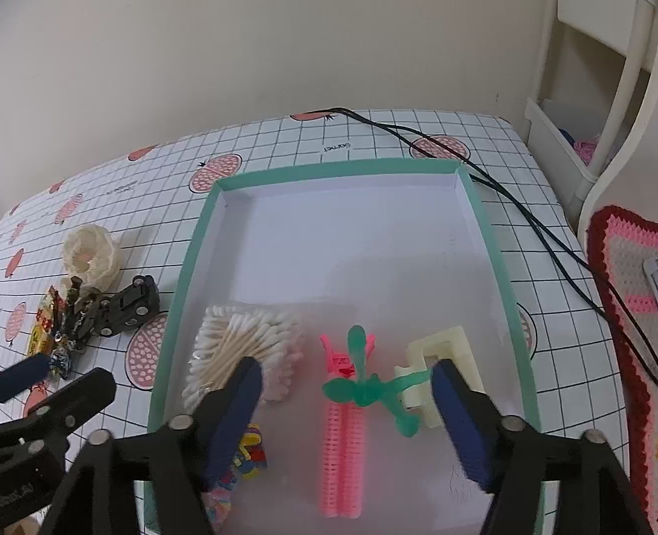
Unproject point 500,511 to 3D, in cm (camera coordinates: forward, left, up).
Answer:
(3.8, -3.3, -4.8)

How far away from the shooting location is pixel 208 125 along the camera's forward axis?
0.483 m

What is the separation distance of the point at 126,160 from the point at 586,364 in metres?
0.644

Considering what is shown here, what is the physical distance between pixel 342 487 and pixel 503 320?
141 mm

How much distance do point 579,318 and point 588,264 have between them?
0.065 meters

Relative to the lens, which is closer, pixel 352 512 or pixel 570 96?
pixel 352 512

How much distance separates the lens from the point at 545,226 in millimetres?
229

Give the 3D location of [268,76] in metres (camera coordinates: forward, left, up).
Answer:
(0.409, 0.099, 0.302)

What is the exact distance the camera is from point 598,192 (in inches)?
7.36

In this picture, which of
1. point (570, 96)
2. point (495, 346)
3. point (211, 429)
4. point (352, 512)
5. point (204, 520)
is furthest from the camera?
point (570, 96)

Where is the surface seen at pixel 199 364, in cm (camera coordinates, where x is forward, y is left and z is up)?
(17.5, 8.3, -6.0)

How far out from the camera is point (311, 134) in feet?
1.141

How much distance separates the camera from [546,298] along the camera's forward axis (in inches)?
7.55

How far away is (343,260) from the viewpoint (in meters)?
0.231

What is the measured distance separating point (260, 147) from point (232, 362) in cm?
27.0

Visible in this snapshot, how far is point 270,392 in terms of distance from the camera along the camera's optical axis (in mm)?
160

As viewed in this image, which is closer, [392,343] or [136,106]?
[392,343]

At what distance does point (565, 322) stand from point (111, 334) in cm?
36.7

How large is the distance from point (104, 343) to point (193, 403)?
14.1 cm

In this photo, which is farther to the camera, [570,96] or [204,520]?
[570,96]

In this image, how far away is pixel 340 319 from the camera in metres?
0.204

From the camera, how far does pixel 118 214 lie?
0.328m

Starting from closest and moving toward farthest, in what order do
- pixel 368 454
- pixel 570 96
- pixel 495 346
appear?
pixel 368 454 → pixel 495 346 → pixel 570 96
